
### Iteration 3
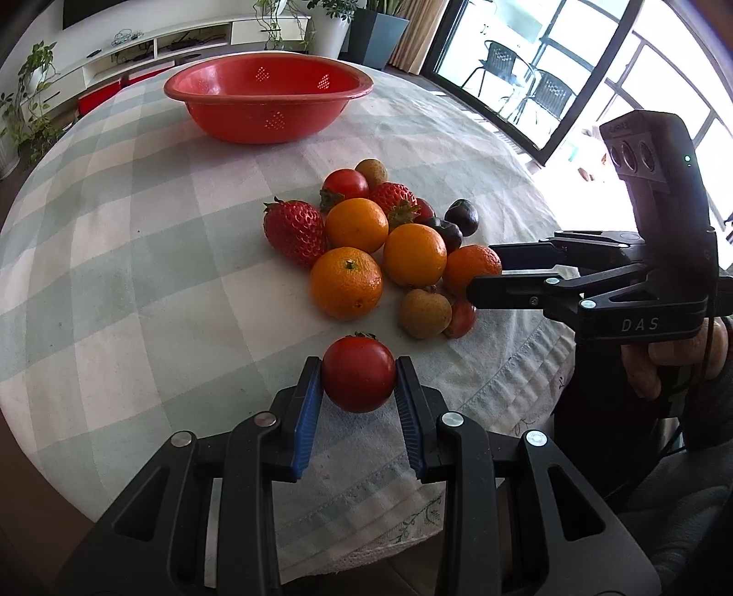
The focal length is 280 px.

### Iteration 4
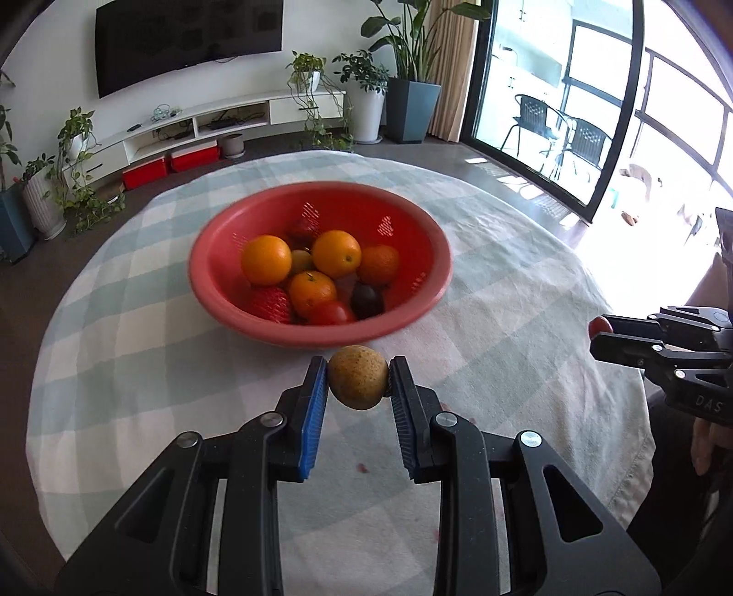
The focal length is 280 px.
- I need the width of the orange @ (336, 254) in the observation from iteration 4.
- About 39 millimetres.
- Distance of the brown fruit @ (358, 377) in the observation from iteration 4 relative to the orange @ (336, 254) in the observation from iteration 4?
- roughly 118 millimetres
